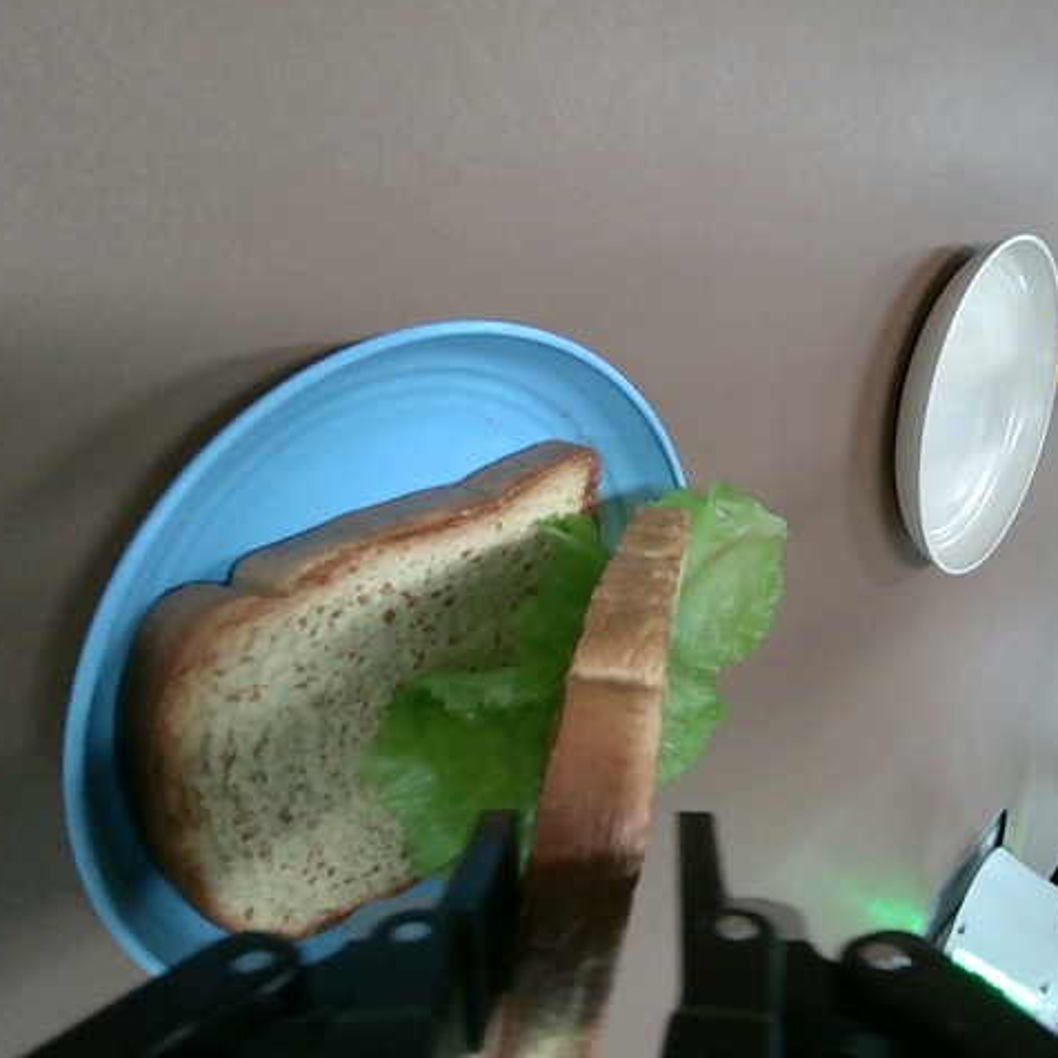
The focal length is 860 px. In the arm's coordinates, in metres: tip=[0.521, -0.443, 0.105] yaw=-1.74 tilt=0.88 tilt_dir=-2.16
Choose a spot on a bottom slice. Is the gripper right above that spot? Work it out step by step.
Bottom slice: at (314, 703)
Spot straight below the gripper: (342, 685)
Offset right in the picture ≈ -0.008 m
Offset up in the picture ≈ -0.002 m
Picture right, in the arm's axes = (cos(yaw), sin(yaw)) = (cos(-1.74), sin(-1.74)) = (-0.168, -0.986)
Picture up, in the arm's axes = (-sin(yaw), cos(yaw)) = (0.986, -0.168)
Move = offset right · picture right + offset up · picture up = -0.008 · (-0.168, -0.986) + (-0.002) · (0.986, -0.168) = (-0.001, 0.008) m
Goal = tip + move = (0.521, -0.443) + (-0.001, 0.008) = (0.520, -0.435) m
Length of the move = √((-0.001)² + 0.008²) = 0.008 m
Lined up (within 0.02 m)? 0.008 < 0.02, so yes
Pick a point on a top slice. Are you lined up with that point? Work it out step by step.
Top slice: at (612, 683)
Spot straight below the gripper: (342, 685)
Offset right in the picture ≈ 0.011 m
Offset up in the picture ≈ 0.031 m
Picture right, in the arm's axes = (cos(yaw), sin(yaw)) = (cos(-1.74), sin(-1.74)) = (-0.168, -0.986)
Picture up, in the arm's axes = (-sin(yaw), cos(yaw)) = (0.986, -0.168)
Move = offset right · picture right + offset up · picture up = 0.011 · (-0.168, -0.986) + 0.031 · (0.986, -0.168) = (0.029, -0.016) m
Goal = tip + move = (0.521, -0.443) + (0.029, -0.016) = (0.550, -0.459) m
Length of the move = √(0.029² + (-0.016)²) = 0.033 m
Lined up (within 0.02 m)? 0.033 ≥ 0.02, so no
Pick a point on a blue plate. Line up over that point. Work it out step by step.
Blue plate: at (381, 392)
Spot straight below the gripper: (342, 685)
Offset right in the picture ≈ 0.033 m
Offset up in the picture ≈ 0.068 m
Picture right, in the arm's axes = (cos(yaw), sin(yaw)) = (cos(-1.74), sin(-1.74)) = (-0.168, -0.986)
Picture up, in the arm's axes = (-sin(yaw), cos(yaw)) = (0.986, -0.168)
Move = offset right · picture right + offset up · picture up = 0.033 · (-0.168, -0.986) + 0.068 · (0.986, -0.168) = (0.062, -0.044) m
Goal = tip + move = (0.521, -0.443) + (0.062, -0.044) = (0.583, -0.487) m
Length of the move = √(0.062² + (-0.044)²) = 0.076 m
Lined up before the move (within 0.02 m)? 0.076 ≥ 0.02, so no
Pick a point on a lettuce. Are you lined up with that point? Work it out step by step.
Lettuce: at (712, 570)
Spot straight below the gripper: (342, 685)
Offset right in the picture ≈ 0.107 m
Offset up in the picture ≈ 0.005 m
Picture right, in the arm's axes = (cos(yaw), sin(yaw)) = (cos(-1.74), sin(-1.74)) = (-0.168, -0.986)
Picture up, in the arm's axes = (-sin(yaw), cos(yaw)) = (0.986, -0.168)
Move = offset right · picture right + offset up · picture up = 0.107 · (-0.168, -0.986) + 0.005 · (0.986, -0.168) = (-0.013, -0.106) m
Goal = tip + move = (0.521, -0.443) + (-0.013, -0.106) = (0.508, -0.549) m
Length of the move = √((-0.013)² + (-0.106)²) = 0.107 m
Lined up (within 0.02 m)? 0.107 ≥ 0.02, so no
